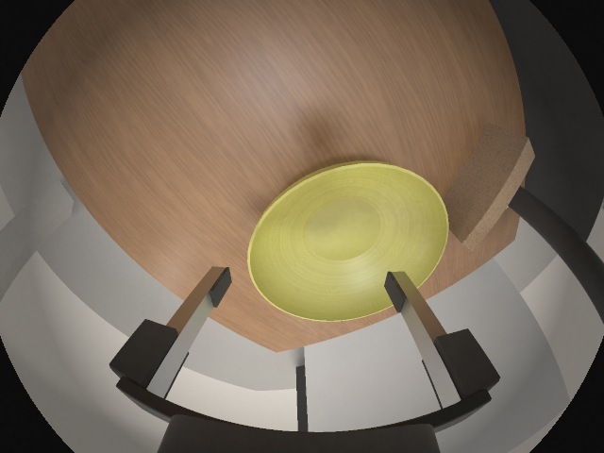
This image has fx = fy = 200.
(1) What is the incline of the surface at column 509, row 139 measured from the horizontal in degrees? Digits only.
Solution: 90
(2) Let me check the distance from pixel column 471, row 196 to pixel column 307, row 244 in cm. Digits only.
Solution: 24
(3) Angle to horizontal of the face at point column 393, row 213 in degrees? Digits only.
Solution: 30
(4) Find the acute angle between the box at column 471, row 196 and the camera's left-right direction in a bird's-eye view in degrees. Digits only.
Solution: 65
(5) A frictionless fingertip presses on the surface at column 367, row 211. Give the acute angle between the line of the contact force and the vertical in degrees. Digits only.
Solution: 0
